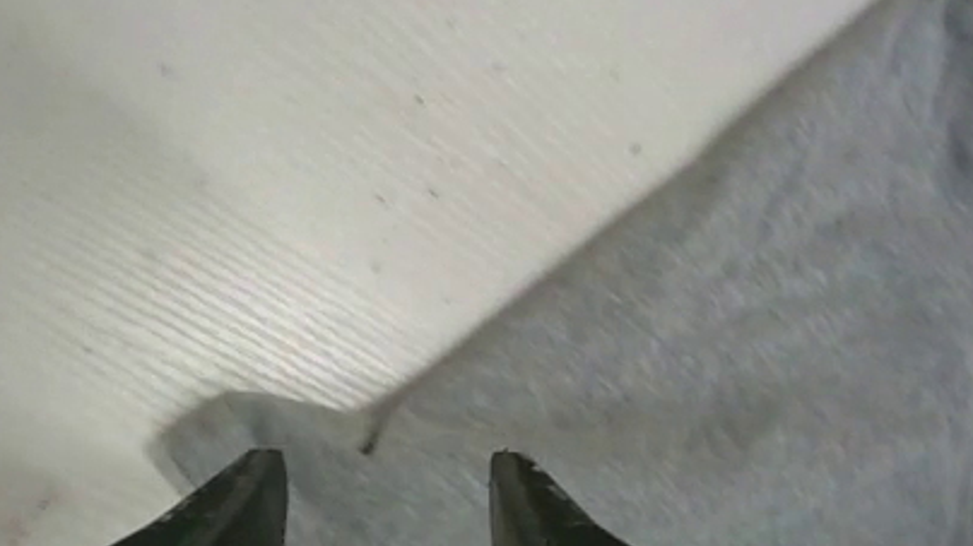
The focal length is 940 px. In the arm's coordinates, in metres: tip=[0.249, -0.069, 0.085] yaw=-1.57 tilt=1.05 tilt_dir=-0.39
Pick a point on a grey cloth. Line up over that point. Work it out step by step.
Grey cloth: at (798, 378)
Where the gripper would land: (208, 456)
Error right in the picture: about 0.209 m
Error up in the picture: about 0.021 m
Picture right, in the arm's axes = (cos(yaw), sin(yaw)) = (cos(-1.57), sin(-1.57)) = (0.001, -1.000)
Picture up, in the arm's axes = (-sin(yaw), cos(yaw)) = (1.000, 0.001)
Move = error right * picture right + error up * picture up = 0.209 * (0.001, -1.000) + 0.021 * (1.000, 0.001) = (0.021, -0.209) m
New position = tip + move = (0.249, -0.069) + (0.021, -0.209) = (0.270, -0.278) m
Length of the move = sqrt(0.021^2 + (-0.209)^2) = 0.210 m
Lined up to begin with (within 0.02 m)? 0.210 >= 0.02, so no
